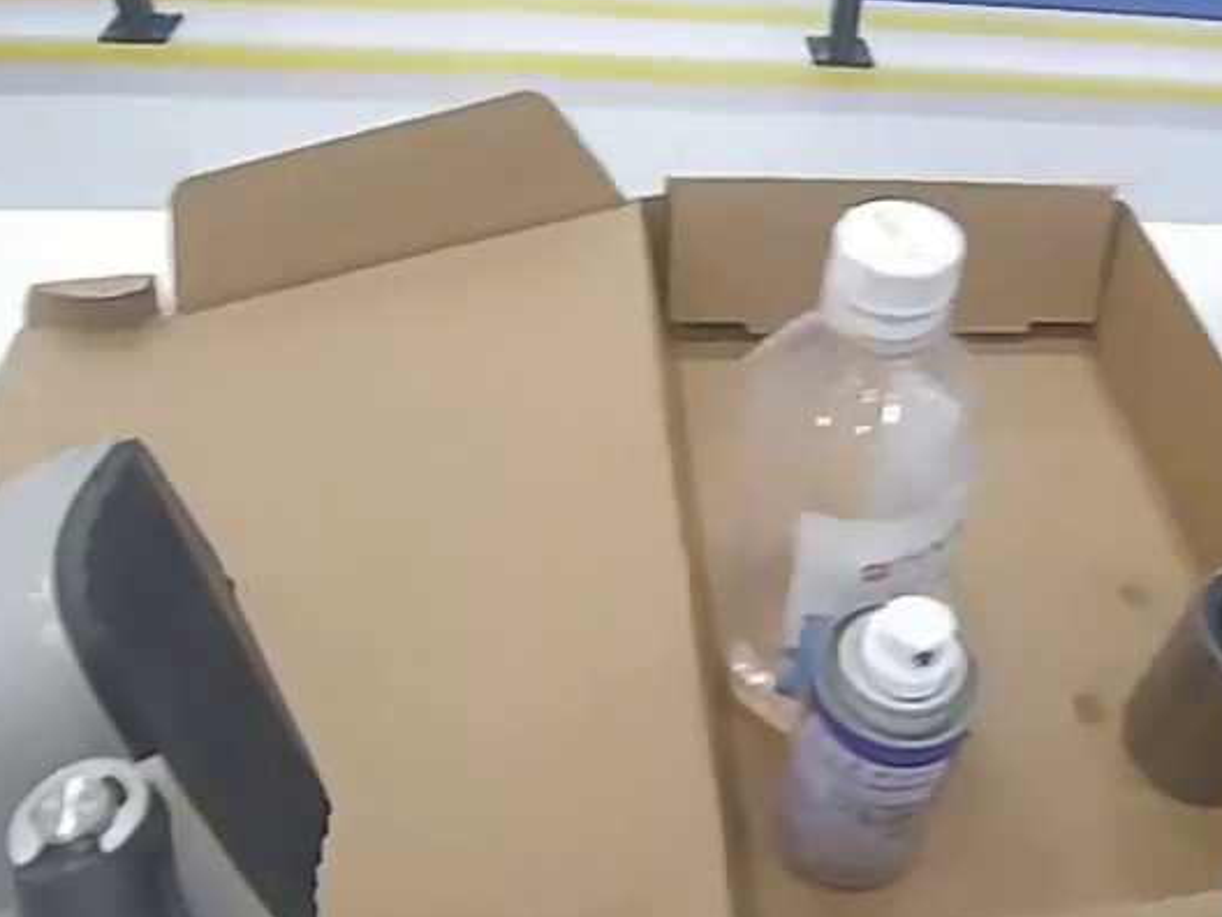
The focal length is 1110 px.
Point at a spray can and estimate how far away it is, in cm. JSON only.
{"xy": [892, 684], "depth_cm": 26.8}
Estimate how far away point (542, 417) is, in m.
0.386
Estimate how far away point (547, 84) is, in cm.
216.3
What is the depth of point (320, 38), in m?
2.201
